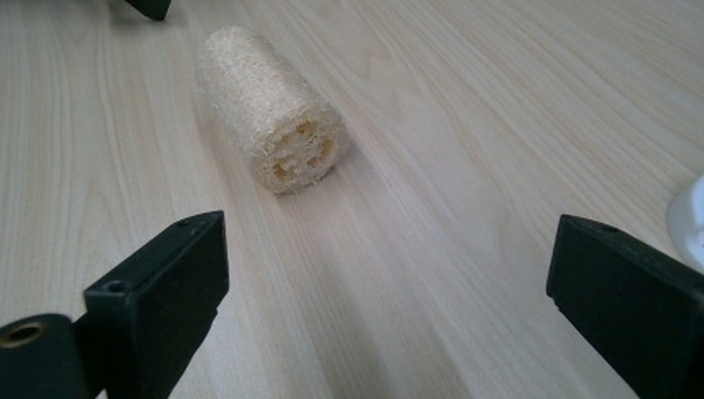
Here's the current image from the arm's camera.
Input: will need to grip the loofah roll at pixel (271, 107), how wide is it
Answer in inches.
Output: About 1.6 inches across.
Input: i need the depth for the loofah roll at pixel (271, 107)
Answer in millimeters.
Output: Close to 148 millimeters.
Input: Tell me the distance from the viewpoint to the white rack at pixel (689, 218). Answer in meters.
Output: It's 0.155 meters away.
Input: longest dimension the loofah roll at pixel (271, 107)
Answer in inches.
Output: Approximately 3.4 inches.
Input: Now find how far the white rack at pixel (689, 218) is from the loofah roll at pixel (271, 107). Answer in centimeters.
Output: Just about 18.6 centimeters.
